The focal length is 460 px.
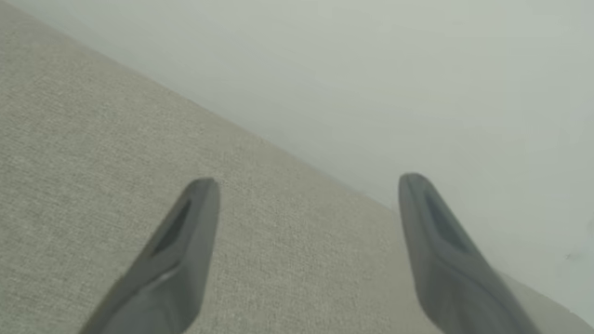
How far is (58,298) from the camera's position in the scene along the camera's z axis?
8.84 inches

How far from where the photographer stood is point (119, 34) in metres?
0.603

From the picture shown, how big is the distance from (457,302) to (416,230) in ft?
0.060

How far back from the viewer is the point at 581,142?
70.7 centimetres

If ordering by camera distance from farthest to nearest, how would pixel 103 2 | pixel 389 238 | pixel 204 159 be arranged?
pixel 103 2 > pixel 389 238 > pixel 204 159

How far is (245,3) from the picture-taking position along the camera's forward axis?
0.584 metres

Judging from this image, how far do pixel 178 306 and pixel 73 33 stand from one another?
0.613m

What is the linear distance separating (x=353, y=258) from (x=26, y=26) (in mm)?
346

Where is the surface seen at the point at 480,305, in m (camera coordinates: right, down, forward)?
(0.028, 0.021, 0.069)

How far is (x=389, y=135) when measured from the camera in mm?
689

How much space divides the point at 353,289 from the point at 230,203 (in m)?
0.118

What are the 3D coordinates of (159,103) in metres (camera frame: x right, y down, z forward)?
(-0.126, -0.058, 0.426)

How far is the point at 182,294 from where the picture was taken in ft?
0.280

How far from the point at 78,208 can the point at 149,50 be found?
15.48 inches

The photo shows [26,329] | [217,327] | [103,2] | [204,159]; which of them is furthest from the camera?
[103,2]

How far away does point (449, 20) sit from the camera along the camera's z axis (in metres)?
0.600

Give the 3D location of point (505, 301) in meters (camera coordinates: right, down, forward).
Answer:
(0.033, 0.021, 0.069)

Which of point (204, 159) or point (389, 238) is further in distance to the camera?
point (389, 238)

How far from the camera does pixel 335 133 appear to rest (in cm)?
68.4

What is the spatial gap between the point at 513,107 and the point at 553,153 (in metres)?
0.122

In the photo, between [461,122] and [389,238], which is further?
[461,122]

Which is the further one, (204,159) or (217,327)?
(204,159)

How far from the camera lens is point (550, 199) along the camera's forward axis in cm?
76.6
